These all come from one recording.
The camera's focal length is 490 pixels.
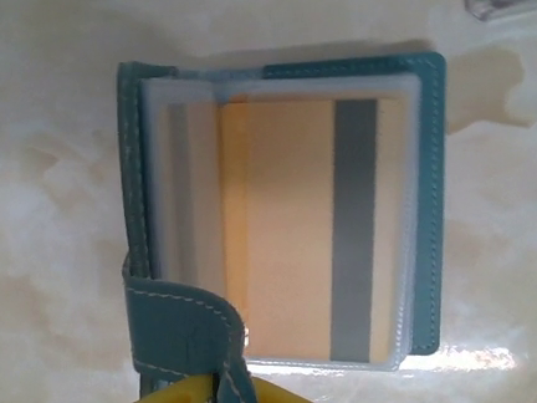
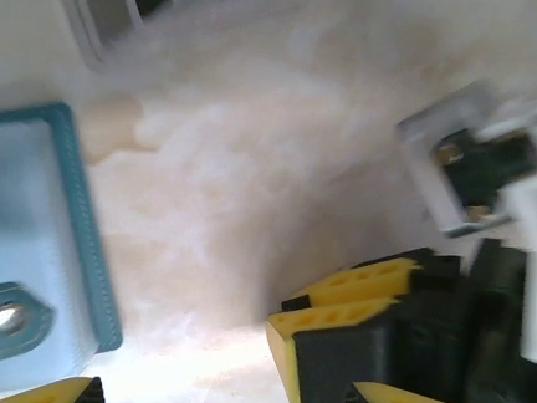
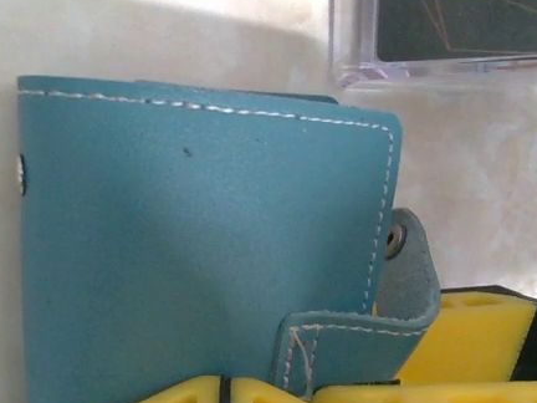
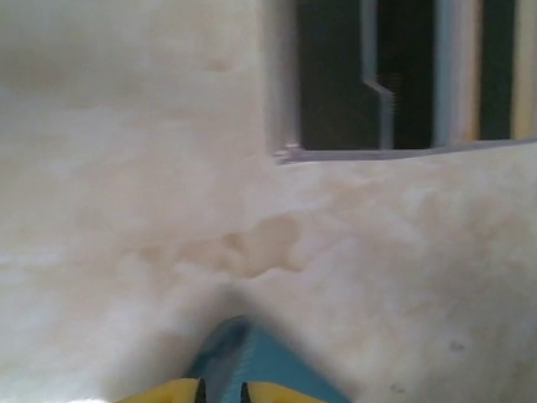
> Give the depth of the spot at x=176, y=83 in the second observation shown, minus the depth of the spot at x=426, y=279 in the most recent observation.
-76 mm
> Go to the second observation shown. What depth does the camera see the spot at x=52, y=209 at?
about 181 mm
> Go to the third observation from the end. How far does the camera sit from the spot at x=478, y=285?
about 171 mm
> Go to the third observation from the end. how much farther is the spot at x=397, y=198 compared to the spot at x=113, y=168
about 44 mm
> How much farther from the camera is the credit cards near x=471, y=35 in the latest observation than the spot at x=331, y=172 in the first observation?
25 mm
